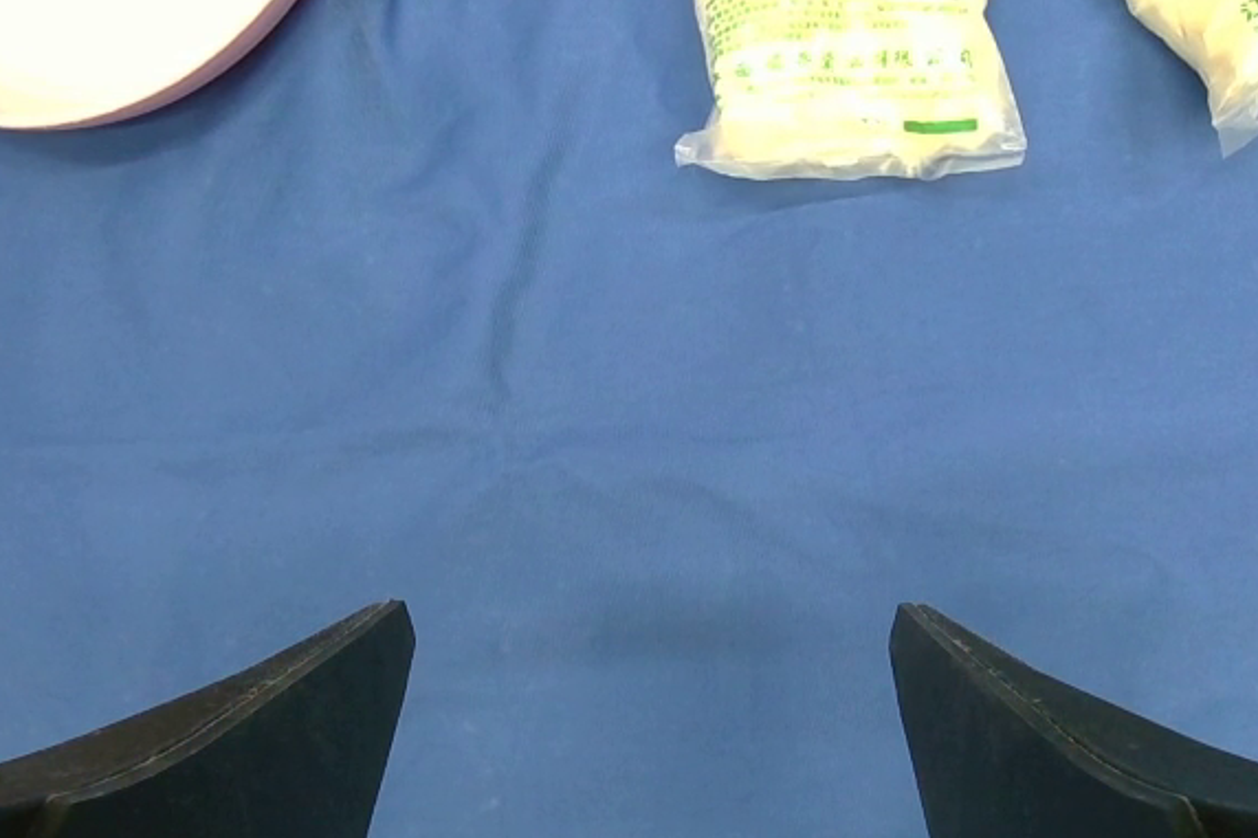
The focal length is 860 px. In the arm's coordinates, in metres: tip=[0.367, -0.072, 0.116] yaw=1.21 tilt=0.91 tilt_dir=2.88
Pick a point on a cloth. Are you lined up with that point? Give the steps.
Cloth: pixel (388, 320)
Going straight down, the gripper lands at: (709, 595)
Offset right in the image ≈ -0.095 m
Offset up in the image ≈ 0.082 m
Image right, in the arm's axes = (cos(yaw), sin(yaw)) = (cos(1.21), sin(1.21)) = (0.353, 0.936)
Image up, in the arm's axes = (-sin(yaw), cos(yaw)) = (-0.936, 0.353)
Move = offset right × image right + offset up × image up = -0.095 × (0.353, 0.936) + 0.082 × (-0.936, 0.353) = (-0.110, -0.060) m
Target = tip + move = (0.367, -0.072) + (-0.110, -0.060) = (0.257, -0.132) m
Length of the move = √((-0.110)² + (-0.060)²) = 0.125 m
Lined up (within 0.02 m)? 0.125 ≥ 0.02, so no
